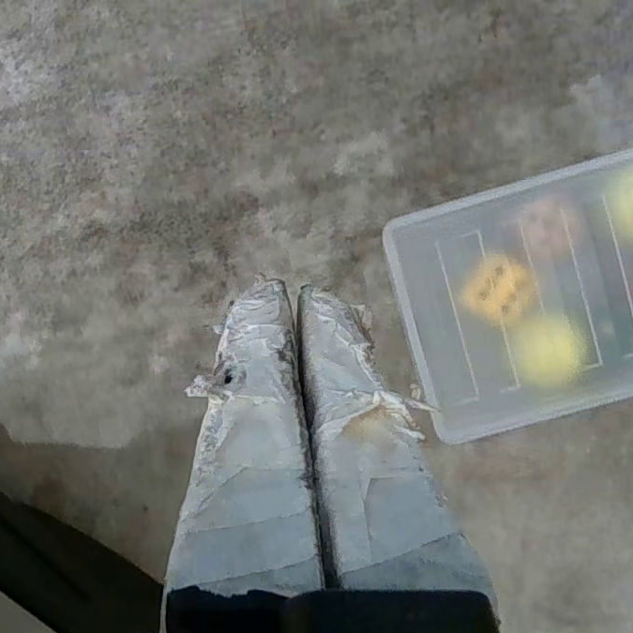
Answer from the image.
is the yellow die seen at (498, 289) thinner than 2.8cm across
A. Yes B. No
B
